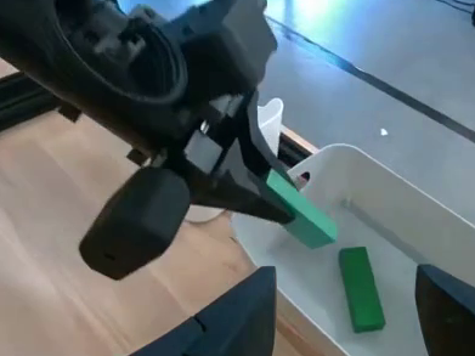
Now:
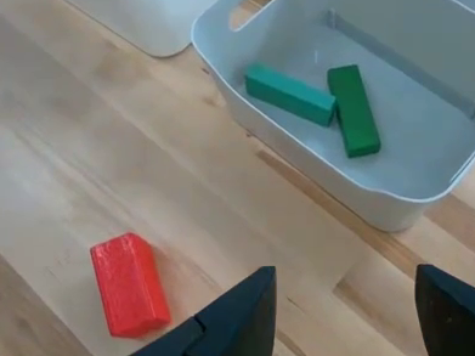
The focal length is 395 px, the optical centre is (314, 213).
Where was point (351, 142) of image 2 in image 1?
[358, 319]
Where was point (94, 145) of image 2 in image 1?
[120, 298]
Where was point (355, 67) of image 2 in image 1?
[363, 249]
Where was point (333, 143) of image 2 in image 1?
[341, 317]
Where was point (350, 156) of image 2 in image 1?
[356, 331]
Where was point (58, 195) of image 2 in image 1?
[77, 345]
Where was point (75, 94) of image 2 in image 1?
hidden
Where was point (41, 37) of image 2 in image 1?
[94, 195]
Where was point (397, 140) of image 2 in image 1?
[400, 319]
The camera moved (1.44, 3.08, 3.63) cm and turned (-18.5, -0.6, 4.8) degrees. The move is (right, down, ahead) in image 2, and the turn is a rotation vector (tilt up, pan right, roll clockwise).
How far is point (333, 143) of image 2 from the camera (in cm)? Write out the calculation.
Same point in image 1: (341, 317)
Lens distortion: small
Without the rotation = (341, 317) rotated by (18.5, 0.6, -4.8) degrees = (347, 185)
Shift in y = 185 − 143 = 42 px
Pixels from centre = 185 − 213 = -28 px
Depth = (focal length × move down − pixels from centre × move ahead) / shift = (395 × 3.08 − (-28) × 3.63) / 42 = (1216.6 − (-101.64)) / 42 = 1318.24 / 42 = 31.4 cm
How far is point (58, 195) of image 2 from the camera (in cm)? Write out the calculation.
Same point in image 1: (77, 345)
Lens distortion: small
Without the rotation = (77, 345) rotated by (18.5, 0.6, -4.8) degrees = (102, 230)
Shift in x = 102 − 58 = 44 px
Pixels from centre = 102 − 314 = -212 px
Depth = (focal length × move right − pixels from centre × move ahead) / shift = (395 × 1.44 − (-212) × 3.63) / 44 = (568.8 − (-769.56)) / 44 = 1338.36 / 44 = 30.4 cm
